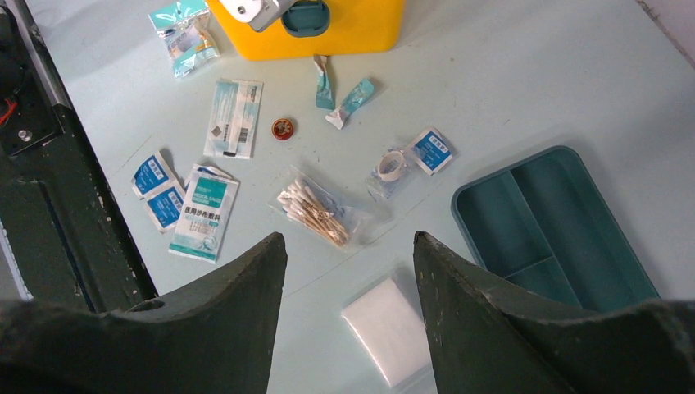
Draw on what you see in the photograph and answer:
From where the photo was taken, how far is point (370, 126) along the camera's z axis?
43.6 cm

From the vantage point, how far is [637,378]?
0.126 ft

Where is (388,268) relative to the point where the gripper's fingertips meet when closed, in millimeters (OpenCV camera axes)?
(44, 63, 256)

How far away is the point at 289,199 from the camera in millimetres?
420

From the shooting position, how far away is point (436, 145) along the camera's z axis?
42.2 centimetres

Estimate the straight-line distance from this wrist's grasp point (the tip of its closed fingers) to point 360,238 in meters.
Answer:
0.27

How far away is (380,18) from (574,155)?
0.27m

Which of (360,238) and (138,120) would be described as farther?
(138,120)

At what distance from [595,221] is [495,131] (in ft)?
0.49

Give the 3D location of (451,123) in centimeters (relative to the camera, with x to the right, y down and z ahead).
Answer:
(12.5, -9.2, 43.3)

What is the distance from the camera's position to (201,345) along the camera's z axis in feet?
0.21

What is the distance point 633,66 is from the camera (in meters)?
0.44

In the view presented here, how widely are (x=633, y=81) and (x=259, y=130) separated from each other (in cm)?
47.0

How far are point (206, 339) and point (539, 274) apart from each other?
402 mm

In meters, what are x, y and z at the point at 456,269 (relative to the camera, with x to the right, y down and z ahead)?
(0.030, 0.020, 0.100)

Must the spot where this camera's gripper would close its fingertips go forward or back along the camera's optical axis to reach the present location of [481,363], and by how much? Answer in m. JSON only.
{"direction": "back", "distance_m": 0.076}

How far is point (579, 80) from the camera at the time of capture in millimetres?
436

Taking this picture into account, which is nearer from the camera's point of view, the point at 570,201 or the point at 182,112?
the point at 570,201

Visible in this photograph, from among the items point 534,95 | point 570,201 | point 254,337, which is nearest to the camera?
point 254,337

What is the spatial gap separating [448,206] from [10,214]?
0.53m

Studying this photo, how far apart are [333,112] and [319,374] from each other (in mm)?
303

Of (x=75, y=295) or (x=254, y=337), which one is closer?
(x=254, y=337)

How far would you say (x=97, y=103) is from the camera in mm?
456

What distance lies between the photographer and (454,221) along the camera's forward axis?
412 millimetres

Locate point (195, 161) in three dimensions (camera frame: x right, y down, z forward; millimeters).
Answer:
(-193, -46, 438)

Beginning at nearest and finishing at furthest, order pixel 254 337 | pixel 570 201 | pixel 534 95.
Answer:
pixel 254 337, pixel 570 201, pixel 534 95

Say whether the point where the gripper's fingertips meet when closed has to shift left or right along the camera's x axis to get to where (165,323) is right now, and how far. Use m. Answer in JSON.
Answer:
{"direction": "left", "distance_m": 0.028}
